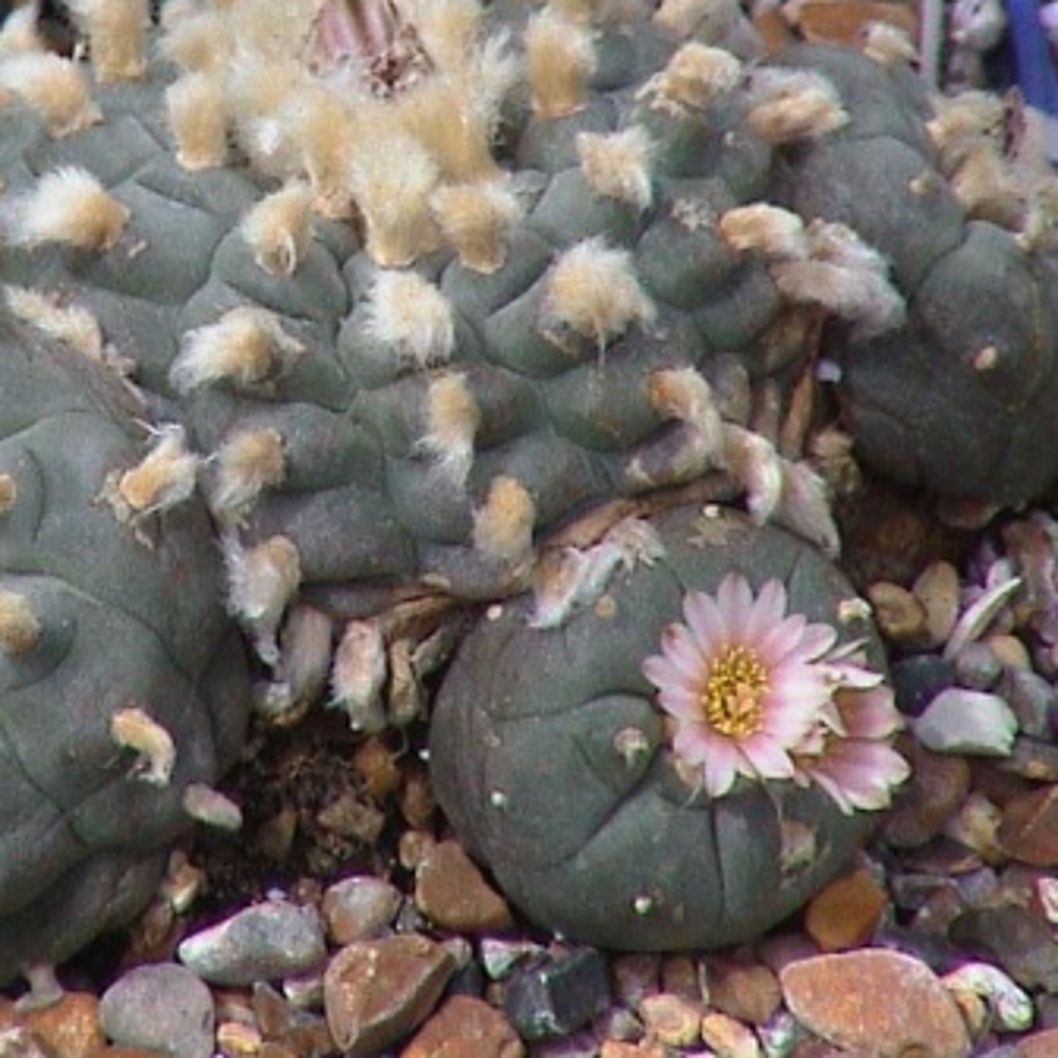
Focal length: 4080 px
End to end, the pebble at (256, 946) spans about one centimetre.
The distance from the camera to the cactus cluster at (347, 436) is thirty-one centimetres.
